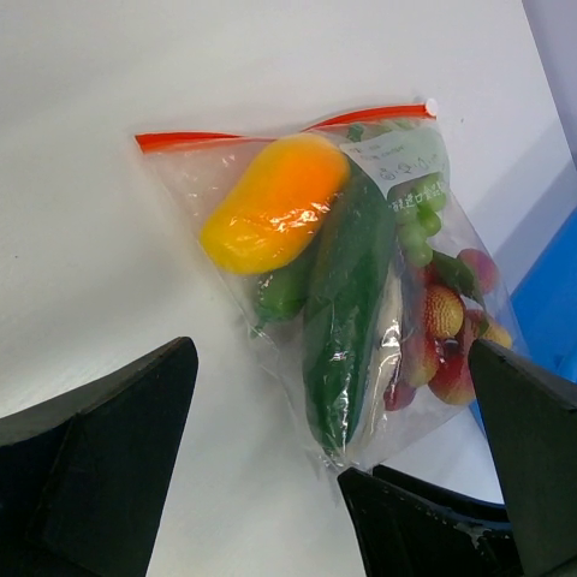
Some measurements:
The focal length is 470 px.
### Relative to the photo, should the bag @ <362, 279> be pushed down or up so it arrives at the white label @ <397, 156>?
up

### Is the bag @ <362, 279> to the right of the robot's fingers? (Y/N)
Y

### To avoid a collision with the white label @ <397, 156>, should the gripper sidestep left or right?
left

